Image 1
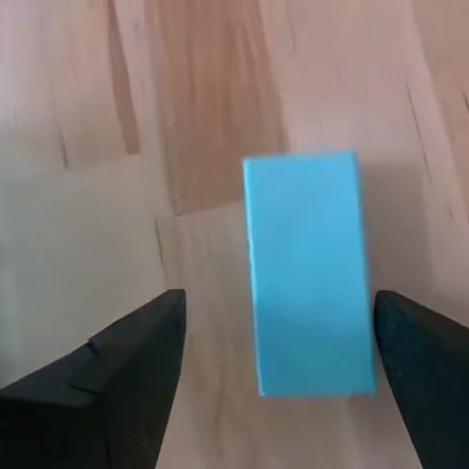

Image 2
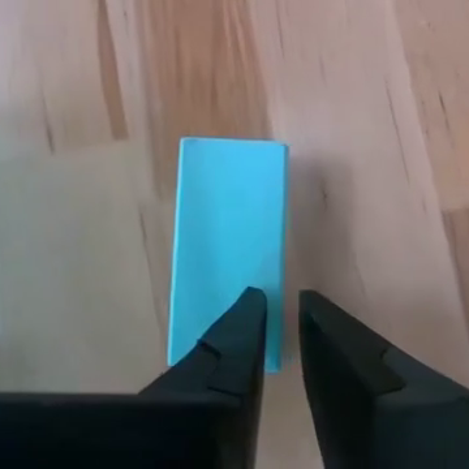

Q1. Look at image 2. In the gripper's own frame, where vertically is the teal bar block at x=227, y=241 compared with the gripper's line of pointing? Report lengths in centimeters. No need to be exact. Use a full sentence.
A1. In the eye-in-hand camera, the up/down gap between the gripper's aim and the teal bar block at x=227, y=241 is 2cm up.

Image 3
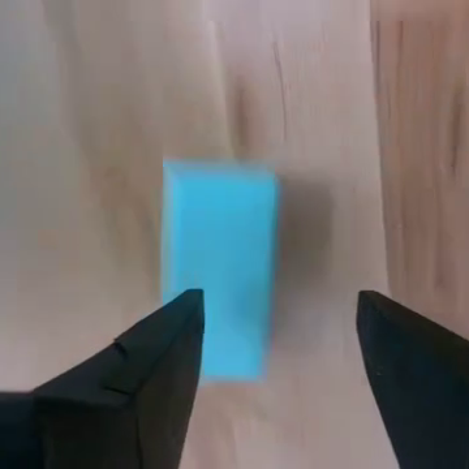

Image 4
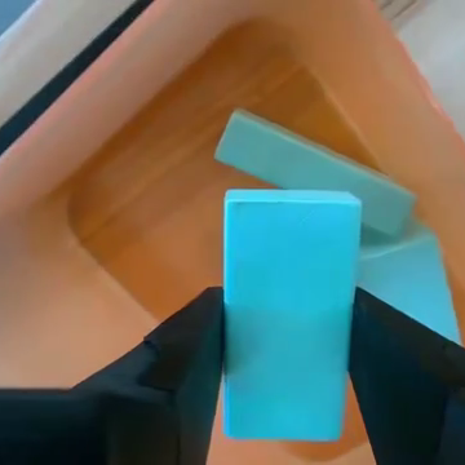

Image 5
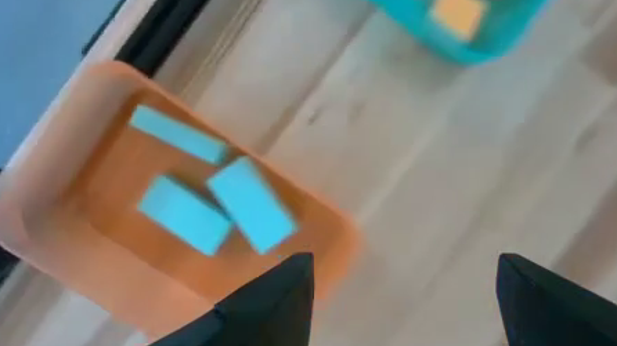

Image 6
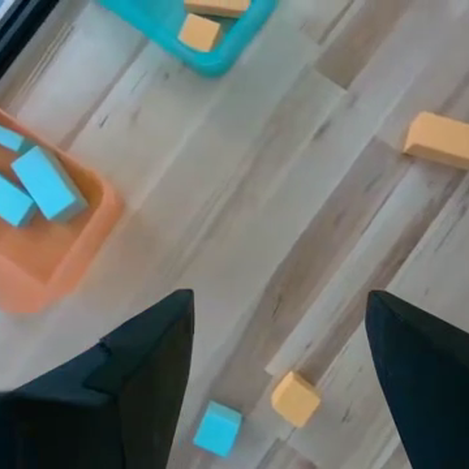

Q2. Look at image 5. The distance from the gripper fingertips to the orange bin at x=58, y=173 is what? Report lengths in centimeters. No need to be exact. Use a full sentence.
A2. The orange bin at x=58, y=173 sits 28cm from the gripper's fingertips.

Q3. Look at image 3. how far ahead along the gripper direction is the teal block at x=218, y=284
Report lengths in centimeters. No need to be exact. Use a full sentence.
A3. The axial distance from the jaws to the teal block at x=218, y=284 is 1cm.

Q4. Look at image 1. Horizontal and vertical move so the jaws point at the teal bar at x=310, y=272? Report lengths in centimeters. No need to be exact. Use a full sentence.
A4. Lining up the fingers on the teal bar at x=310, y=272 means moving them 1cm to the right and 1cm up.

